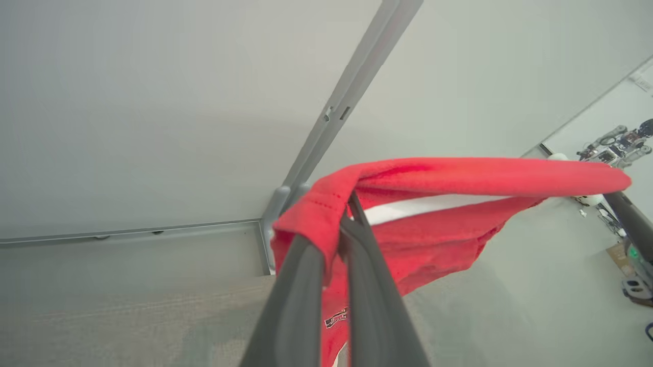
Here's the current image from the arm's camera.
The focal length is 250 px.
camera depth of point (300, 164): 21.2 inches
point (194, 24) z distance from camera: 11.0 inches
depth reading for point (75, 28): 9.4 inches
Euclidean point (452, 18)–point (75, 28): 18.4 inches
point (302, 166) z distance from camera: 21.5 inches
